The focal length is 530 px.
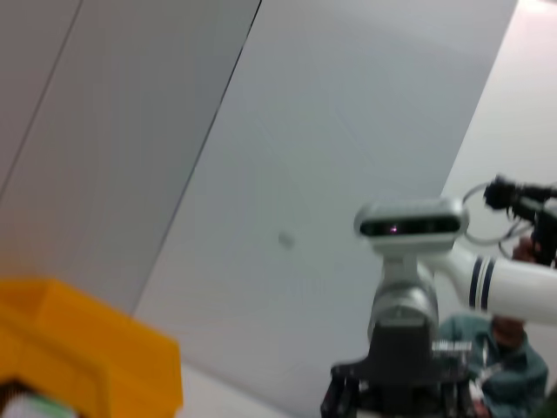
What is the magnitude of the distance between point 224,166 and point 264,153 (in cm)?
7.1

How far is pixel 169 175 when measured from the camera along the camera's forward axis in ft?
2.716

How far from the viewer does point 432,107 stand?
0.816m

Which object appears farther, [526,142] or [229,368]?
[526,142]

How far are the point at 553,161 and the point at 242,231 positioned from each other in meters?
0.865

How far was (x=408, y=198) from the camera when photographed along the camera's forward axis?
820 mm

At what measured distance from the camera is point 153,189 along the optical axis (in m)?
0.799

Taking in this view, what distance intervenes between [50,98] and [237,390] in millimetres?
504

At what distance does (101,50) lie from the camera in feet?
1.866

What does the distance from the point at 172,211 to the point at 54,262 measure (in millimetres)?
270

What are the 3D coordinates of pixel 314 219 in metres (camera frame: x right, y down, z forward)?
(0.068, 0.013, 0.849)

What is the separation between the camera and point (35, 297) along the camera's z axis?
61.4 cm

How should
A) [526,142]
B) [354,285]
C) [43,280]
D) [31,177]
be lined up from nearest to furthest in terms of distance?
[31,177] < [43,280] < [354,285] < [526,142]

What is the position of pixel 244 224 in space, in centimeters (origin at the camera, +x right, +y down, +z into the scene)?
(-4.7, 2.1, 87.4)

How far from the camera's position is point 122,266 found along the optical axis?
810mm

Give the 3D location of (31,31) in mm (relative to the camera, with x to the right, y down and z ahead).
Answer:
(-213, -159, 474)

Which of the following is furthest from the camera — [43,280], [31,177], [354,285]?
[354,285]

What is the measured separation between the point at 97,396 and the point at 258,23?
0.649 m

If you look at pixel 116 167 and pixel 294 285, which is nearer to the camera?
pixel 116 167

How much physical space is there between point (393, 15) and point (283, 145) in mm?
265

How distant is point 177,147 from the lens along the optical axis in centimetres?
81.3

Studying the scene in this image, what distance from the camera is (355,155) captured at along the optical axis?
83.9 cm

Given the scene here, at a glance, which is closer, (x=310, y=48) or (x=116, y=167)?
(x=116, y=167)
